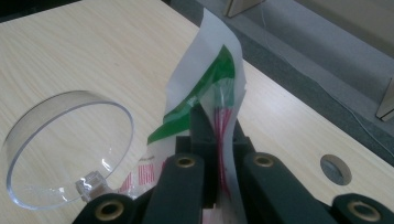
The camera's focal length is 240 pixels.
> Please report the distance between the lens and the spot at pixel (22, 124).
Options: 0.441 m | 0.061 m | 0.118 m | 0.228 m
0.118 m
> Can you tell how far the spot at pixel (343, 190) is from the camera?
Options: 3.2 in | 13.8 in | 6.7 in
13.8 in
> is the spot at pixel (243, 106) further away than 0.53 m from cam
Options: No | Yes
No
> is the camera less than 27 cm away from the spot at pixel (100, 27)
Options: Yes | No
No
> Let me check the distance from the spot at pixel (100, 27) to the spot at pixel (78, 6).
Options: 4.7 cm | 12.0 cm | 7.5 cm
7.5 cm
